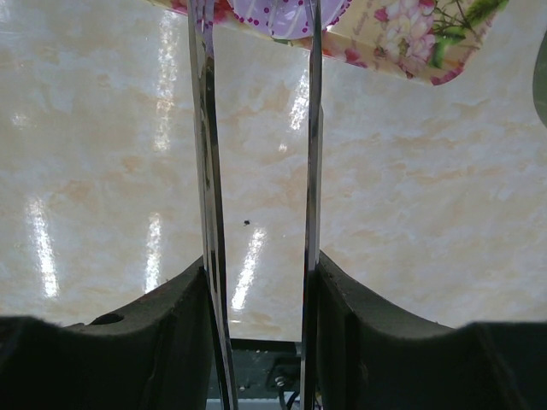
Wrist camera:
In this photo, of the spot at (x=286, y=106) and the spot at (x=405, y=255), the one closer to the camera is the spot at (x=286, y=106).
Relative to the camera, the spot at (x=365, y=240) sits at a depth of 310 millimetres.
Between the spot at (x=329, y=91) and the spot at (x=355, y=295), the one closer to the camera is the spot at (x=355, y=295).
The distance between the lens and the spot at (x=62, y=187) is 242 millimetres.
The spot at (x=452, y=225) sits 310 millimetres from the camera.
